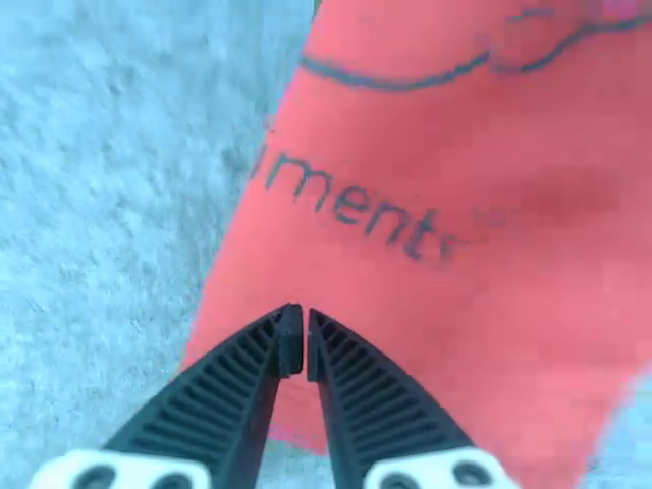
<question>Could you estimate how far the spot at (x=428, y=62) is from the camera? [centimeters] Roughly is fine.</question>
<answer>Depth: 19 cm.</answer>
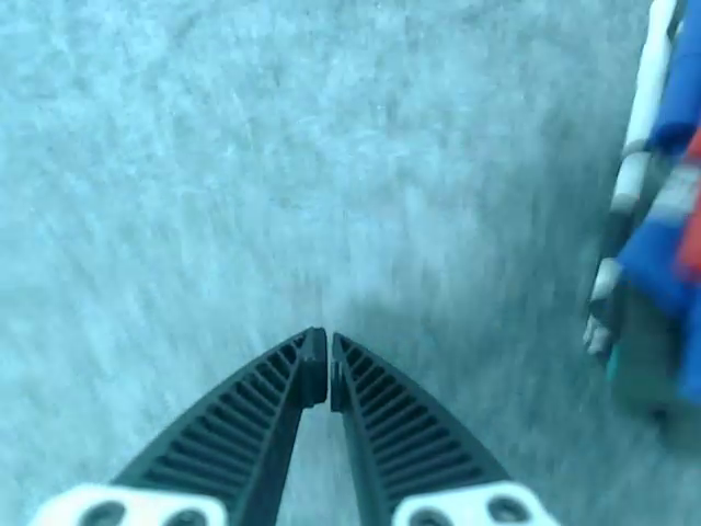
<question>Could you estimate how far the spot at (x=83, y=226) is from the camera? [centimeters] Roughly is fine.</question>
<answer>Depth: 16 cm.</answer>
